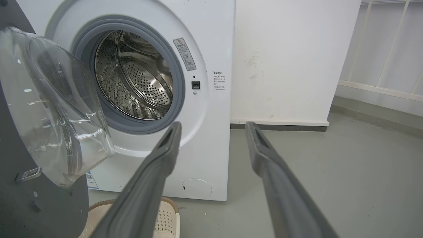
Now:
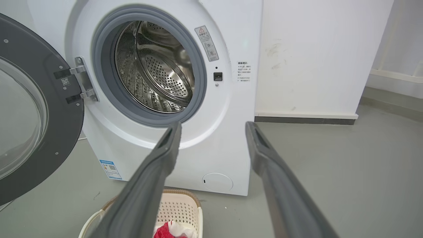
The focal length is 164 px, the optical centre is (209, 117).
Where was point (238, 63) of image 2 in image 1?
[213, 73]
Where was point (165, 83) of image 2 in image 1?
[147, 91]
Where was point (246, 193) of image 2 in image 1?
[225, 199]
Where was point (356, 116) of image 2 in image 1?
[327, 123]
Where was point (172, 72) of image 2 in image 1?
[154, 79]
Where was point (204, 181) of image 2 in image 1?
[184, 187]
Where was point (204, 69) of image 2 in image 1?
[183, 78]
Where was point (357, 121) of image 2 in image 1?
[329, 128]
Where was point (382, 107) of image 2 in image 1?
[351, 115]
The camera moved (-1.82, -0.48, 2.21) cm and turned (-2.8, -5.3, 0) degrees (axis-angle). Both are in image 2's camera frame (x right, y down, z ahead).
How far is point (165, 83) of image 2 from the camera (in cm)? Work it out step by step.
Same point in image 1: (147, 91)
Lens distortion: small
With the camera's turn undone = (147, 91) rotated by (2.8, 5.3, 0) degrees = (163, 84)
Parallax in x = 163 - 165 = -2 px, too small to triangulate
Depth ~ 86.8 cm
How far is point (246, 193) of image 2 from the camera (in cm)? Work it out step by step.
Same point in image 1: (225, 199)
Lens distortion: small
With the camera's turn undone = (225, 199) rotated by (2.8, 5.3, 0) degrees = (240, 190)
Parallax in x = 240 - 246 = -6 px, too small to triangulate
Depth ~ 61.2 cm
